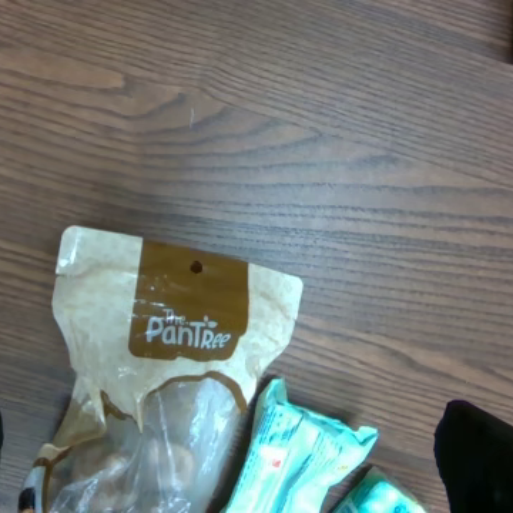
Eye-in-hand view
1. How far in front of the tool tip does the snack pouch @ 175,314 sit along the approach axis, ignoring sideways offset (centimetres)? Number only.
14.2
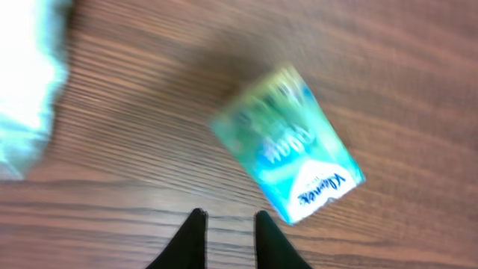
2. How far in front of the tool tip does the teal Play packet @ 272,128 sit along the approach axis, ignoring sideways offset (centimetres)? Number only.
3.2
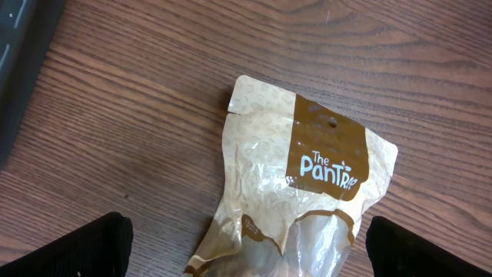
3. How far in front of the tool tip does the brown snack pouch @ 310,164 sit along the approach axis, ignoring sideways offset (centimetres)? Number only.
6.5
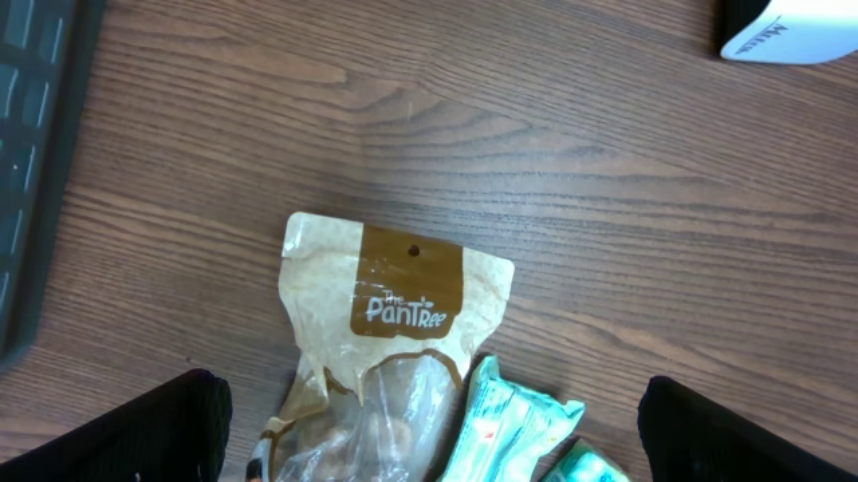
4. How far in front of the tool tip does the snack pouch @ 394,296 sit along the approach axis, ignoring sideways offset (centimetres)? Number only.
14.2
